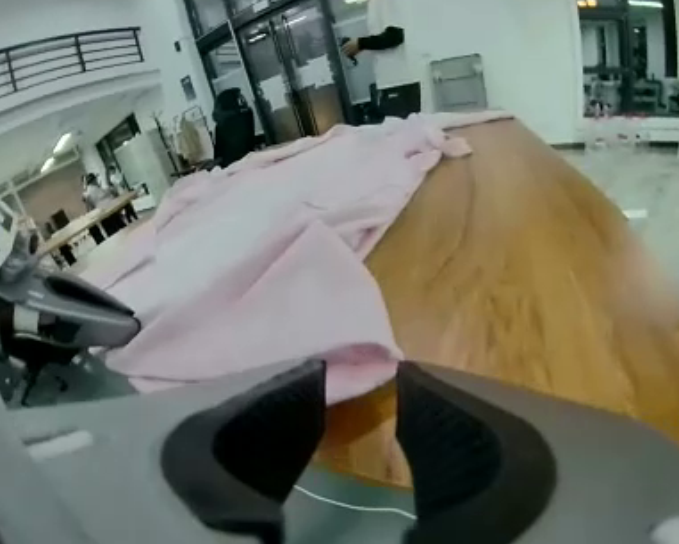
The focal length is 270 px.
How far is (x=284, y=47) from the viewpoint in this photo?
3407mm

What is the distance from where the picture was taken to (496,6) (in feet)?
6.389

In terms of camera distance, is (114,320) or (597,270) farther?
(114,320)

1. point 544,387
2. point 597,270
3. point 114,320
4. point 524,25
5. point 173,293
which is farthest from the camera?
point 524,25

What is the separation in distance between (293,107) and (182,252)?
4649 millimetres

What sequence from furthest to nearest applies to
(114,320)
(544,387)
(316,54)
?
(316,54)
(114,320)
(544,387)

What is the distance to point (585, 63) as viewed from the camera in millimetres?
2028

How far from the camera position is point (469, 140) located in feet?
1.403

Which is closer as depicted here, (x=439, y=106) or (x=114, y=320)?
(x=114, y=320)

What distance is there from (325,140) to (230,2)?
505.3cm

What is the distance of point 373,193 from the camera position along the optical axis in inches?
11.96

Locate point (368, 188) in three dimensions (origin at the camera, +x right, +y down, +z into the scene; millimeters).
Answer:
(37, -109, 338)

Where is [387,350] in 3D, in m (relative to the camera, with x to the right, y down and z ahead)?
(0.025, 0.043, 0.143)

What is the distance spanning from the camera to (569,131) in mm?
2541

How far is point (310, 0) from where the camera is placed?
2.827 metres

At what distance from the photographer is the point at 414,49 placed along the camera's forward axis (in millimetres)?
2660

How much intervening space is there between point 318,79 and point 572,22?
12.236ft

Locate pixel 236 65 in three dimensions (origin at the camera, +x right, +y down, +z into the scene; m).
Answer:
(-1.944, -3.635, 3.837)

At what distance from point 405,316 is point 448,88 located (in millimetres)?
3759

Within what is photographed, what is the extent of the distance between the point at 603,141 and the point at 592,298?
4.180 metres

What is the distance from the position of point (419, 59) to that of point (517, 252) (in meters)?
3.818

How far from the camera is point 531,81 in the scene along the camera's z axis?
2.357 meters

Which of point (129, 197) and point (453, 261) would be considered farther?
point (129, 197)
